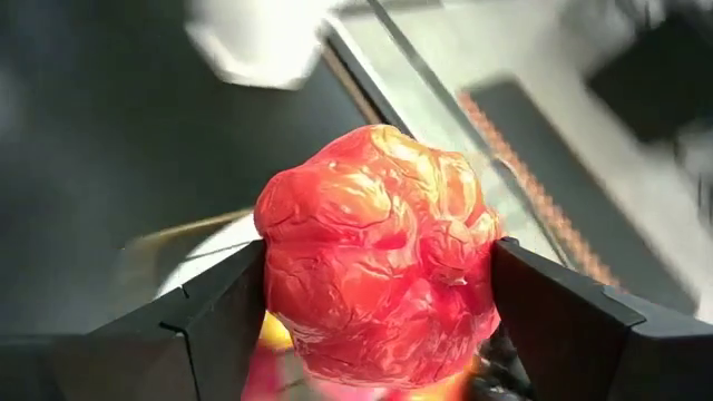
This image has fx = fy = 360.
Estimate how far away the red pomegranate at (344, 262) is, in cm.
10.0
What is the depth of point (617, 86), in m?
2.16
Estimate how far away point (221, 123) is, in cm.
37.5
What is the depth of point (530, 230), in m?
1.60
